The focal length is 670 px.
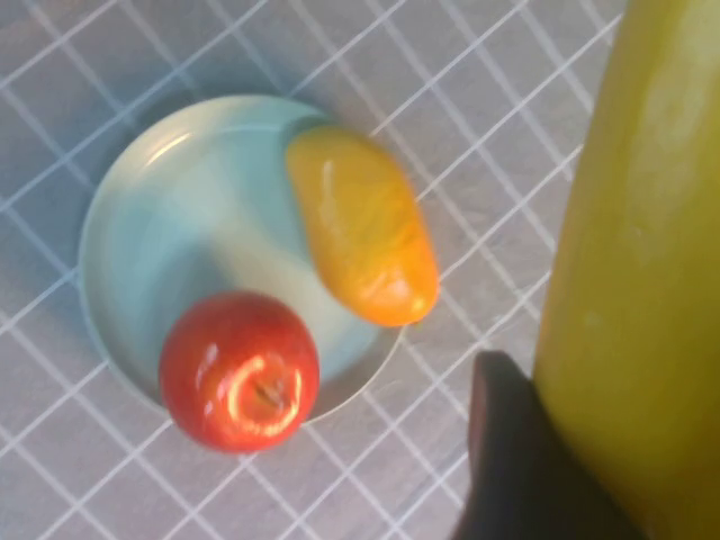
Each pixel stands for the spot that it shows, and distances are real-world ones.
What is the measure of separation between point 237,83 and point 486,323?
0.230 meters

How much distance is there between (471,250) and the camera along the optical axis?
47.1cm

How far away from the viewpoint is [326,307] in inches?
16.30

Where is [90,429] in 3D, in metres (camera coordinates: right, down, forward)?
(-0.143, 0.083, 0.375)

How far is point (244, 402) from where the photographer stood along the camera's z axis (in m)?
0.334

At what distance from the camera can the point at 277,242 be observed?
40.3 centimetres

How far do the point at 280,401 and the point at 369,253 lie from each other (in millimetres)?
92

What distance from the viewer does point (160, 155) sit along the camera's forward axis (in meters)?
0.384

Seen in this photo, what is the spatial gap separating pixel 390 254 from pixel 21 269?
19.7cm

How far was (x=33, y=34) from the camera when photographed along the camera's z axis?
368 millimetres

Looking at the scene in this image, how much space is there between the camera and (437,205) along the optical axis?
0.461 metres

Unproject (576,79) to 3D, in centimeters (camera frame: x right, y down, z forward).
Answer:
(16.7, -14.6, 50.3)

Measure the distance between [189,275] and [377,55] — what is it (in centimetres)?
19.0

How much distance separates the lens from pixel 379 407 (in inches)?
17.44

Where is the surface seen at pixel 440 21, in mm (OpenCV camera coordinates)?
(61, -174, 462)

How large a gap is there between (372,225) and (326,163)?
0.142ft

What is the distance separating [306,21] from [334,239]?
15.4cm

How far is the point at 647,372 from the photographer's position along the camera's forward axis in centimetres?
7.6
